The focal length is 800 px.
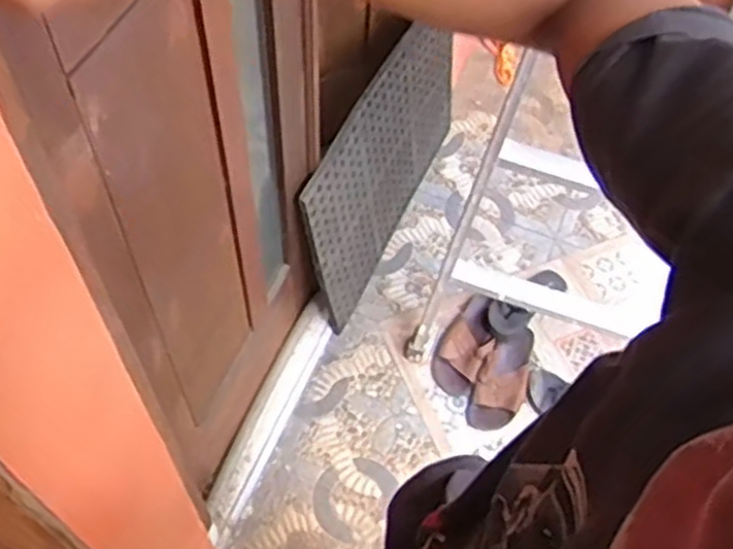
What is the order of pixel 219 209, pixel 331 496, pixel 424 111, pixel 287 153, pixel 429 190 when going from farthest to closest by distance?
pixel 429 190, pixel 424 111, pixel 331 496, pixel 287 153, pixel 219 209

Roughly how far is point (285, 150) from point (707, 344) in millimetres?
1148

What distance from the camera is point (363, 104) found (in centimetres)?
158.9

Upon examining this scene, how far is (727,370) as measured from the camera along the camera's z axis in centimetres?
25.1

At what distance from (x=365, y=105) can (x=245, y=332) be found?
506 mm

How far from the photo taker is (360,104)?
1583mm

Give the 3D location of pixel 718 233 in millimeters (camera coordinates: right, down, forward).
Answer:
(126, -15, 284)

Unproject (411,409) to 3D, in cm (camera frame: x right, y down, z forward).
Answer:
(9.9, 29.3, 173.3)

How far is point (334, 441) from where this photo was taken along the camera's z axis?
5.519 feet

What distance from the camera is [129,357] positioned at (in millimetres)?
855

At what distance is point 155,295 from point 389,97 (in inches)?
30.48

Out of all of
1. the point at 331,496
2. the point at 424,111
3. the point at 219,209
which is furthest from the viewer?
the point at 424,111

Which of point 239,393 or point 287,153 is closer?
point 287,153

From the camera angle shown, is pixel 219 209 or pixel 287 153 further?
pixel 287 153

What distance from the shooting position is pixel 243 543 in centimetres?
154.7

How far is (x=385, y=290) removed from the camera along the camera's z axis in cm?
189.8

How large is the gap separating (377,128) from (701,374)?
1448 millimetres

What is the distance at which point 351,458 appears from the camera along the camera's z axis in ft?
5.462

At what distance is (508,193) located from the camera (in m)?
2.040

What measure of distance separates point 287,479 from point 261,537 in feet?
0.415

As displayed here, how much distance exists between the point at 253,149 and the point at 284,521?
75.5cm

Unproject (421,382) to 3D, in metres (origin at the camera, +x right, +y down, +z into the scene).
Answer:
(0.120, 0.238, 1.756)

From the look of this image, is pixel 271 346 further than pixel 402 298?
No
